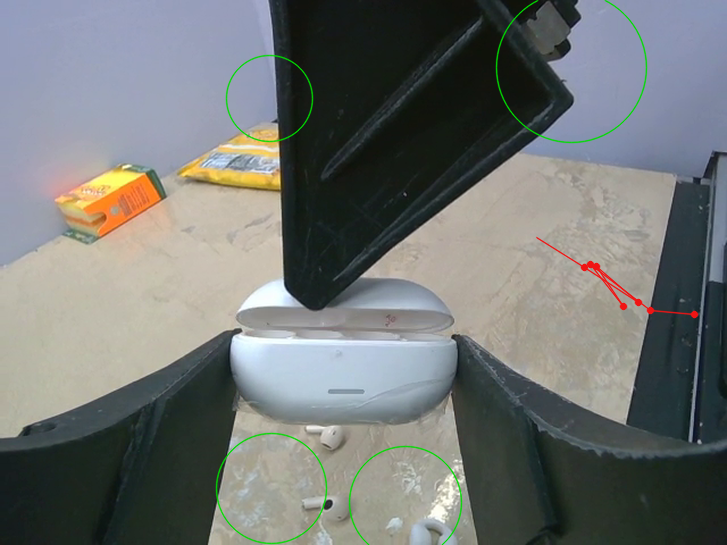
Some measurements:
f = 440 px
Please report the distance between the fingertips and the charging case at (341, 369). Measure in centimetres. 2.7 cm
